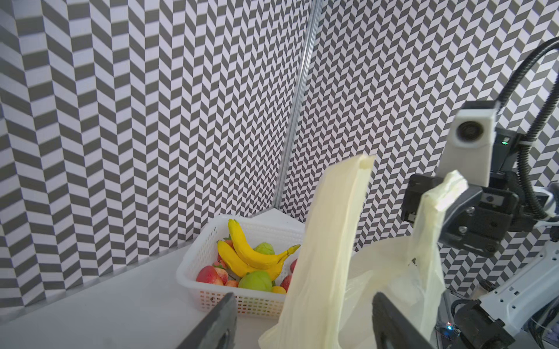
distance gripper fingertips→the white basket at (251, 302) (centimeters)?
My estimate: 35.7 centimeters.

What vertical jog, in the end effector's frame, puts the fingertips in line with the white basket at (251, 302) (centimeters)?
You'd move 28.0 centimeters down.

